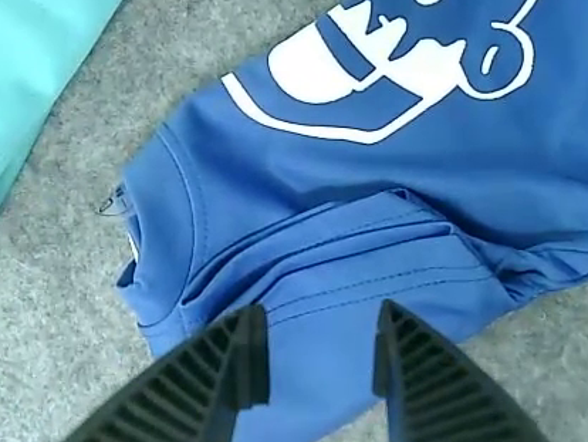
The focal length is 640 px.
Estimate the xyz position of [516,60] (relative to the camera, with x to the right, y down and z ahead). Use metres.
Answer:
(0.081, -0.058, 0.232)

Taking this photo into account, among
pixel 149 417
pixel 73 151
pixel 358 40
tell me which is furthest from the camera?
pixel 73 151

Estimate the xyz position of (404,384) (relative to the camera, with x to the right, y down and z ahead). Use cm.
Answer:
(1.8, 2.7, 10.7)

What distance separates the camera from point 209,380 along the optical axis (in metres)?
0.108

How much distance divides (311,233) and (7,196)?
12.9 centimetres

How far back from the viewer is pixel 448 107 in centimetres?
23.6

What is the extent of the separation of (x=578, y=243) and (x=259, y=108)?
0.124 metres

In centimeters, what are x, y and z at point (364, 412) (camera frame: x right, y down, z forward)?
(2.9, 7.9, 26.3)

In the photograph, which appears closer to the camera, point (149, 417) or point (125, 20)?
point (149, 417)

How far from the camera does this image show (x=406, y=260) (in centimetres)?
23.1

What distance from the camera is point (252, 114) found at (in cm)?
23.7

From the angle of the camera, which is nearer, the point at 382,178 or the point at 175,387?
the point at 175,387

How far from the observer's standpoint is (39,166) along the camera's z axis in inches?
10.43

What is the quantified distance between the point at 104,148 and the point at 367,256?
0.115 meters

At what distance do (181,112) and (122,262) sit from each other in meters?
0.070

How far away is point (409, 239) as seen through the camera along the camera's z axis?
0.232m

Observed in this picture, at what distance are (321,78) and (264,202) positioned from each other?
50 millimetres

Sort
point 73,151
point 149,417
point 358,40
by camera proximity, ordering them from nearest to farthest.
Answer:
1. point 149,417
2. point 358,40
3. point 73,151

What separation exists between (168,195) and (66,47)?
63 mm

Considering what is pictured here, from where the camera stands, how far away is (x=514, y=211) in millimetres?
233

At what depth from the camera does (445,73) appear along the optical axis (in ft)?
0.769

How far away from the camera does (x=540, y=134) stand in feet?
0.762

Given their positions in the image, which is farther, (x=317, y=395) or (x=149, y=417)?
(x=317, y=395)
